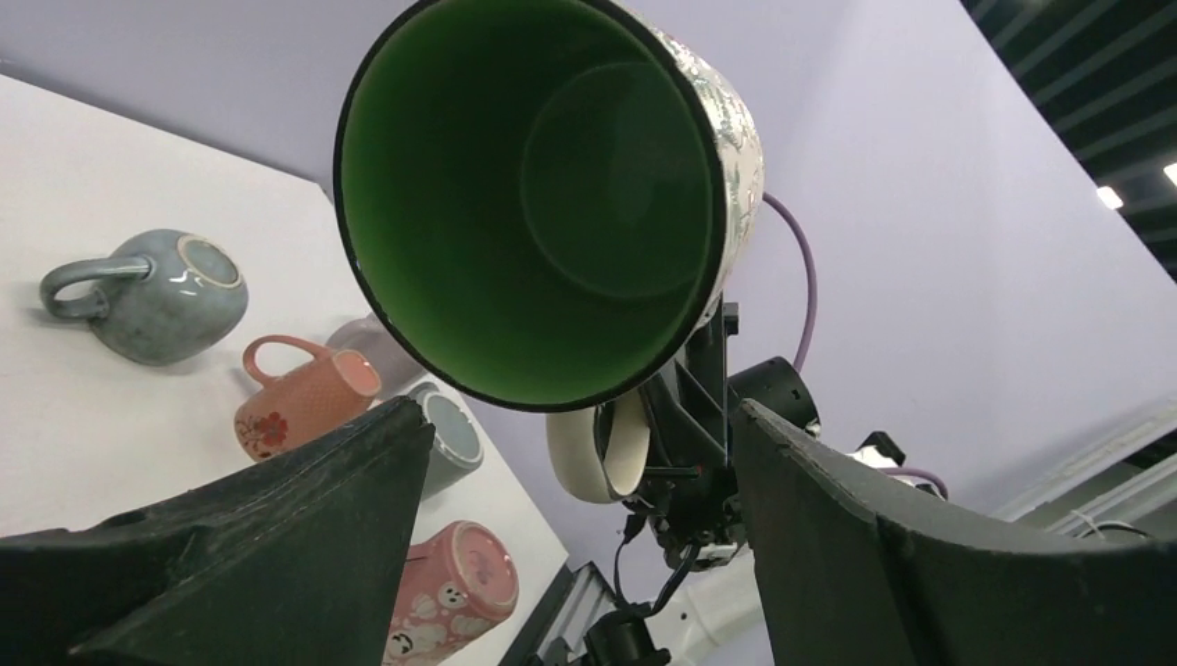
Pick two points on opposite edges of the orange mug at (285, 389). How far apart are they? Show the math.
Actual size ≈ 10.9 cm
Opposite edges: (237, 410), (362, 356)
Size in pixels = √((362 - 237)² + (410 - 356)²) = 136 px
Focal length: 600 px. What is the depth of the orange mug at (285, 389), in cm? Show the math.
Depth = focal length × actual size / size in pixels = 600 × 10.9 / 136 = 48.1 cm
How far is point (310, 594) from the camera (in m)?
0.09
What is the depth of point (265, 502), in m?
0.08
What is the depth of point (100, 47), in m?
0.57
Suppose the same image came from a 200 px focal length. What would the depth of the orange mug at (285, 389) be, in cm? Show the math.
Depth = focal length × actual size / size in pixels = 200 × 10.9 / 136 = 16.0 cm
